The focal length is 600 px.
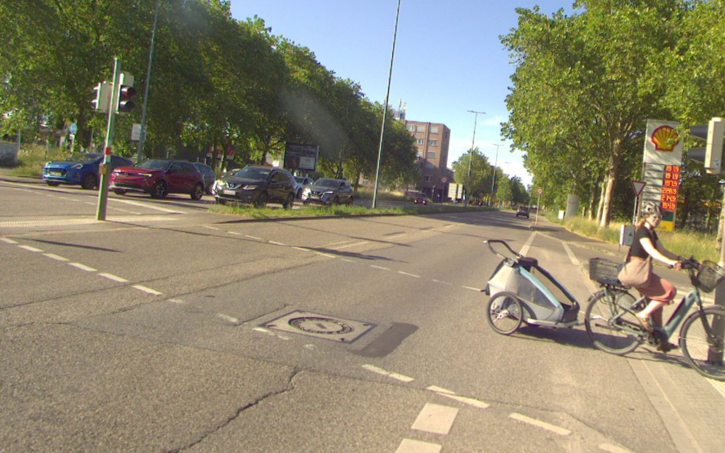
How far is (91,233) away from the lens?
1122 cm

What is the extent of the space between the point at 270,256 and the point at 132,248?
88.0 inches

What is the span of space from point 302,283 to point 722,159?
5.76m

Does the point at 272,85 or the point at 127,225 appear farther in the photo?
the point at 272,85

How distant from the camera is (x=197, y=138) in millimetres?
62143

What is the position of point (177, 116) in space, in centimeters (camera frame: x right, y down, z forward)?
(-1467, -863, 5104)

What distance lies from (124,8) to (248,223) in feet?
105

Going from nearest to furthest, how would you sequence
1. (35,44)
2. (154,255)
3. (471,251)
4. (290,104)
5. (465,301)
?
(465,301)
(154,255)
(471,251)
(35,44)
(290,104)

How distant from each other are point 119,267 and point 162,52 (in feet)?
130

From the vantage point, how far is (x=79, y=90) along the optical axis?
133 feet

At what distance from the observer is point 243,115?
5468 centimetres

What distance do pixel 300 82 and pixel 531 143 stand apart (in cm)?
3199

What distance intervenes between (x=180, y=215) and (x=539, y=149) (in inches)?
1455

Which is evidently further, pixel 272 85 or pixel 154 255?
pixel 272 85

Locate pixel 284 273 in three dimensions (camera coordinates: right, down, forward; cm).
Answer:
(-117, 69, 962)

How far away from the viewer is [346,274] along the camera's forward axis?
10126mm

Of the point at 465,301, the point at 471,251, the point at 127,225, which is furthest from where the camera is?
the point at 471,251

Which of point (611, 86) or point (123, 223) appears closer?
point (123, 223)

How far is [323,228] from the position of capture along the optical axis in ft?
61.5

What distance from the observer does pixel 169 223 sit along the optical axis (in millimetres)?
14464

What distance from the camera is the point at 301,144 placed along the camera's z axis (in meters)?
68.5

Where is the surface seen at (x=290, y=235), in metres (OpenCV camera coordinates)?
(-1.70, 0.21, 15.17)

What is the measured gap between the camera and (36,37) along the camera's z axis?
43.6 m
